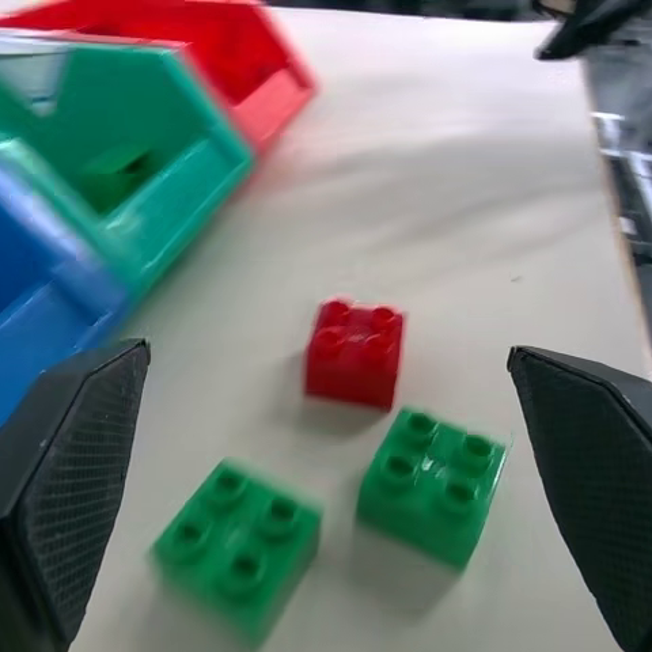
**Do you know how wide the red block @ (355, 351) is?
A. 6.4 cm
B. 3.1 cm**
B

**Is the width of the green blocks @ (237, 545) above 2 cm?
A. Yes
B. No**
A

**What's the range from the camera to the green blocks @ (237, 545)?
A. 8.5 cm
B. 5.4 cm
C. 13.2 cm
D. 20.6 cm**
C

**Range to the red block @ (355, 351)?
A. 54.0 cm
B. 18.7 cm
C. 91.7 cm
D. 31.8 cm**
B

